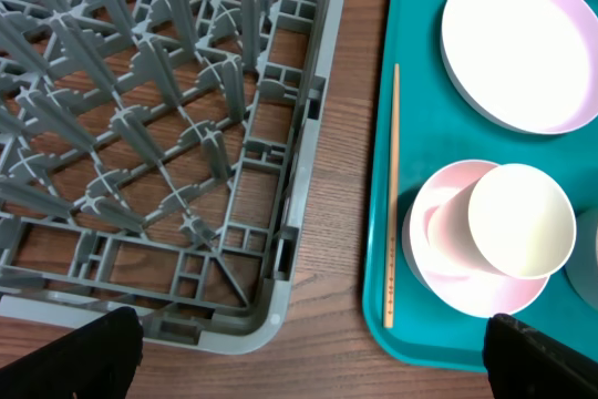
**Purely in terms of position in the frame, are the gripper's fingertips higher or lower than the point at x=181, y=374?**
Higher

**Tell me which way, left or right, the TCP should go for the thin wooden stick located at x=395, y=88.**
Right

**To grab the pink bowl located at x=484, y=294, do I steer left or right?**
Right

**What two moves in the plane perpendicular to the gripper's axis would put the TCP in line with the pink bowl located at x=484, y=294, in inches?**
5 in to the right, 5 in down

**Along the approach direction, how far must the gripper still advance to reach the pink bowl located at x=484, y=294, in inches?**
6 in

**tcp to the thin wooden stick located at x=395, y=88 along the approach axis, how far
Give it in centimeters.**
28 cm

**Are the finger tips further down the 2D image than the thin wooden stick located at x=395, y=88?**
Yes

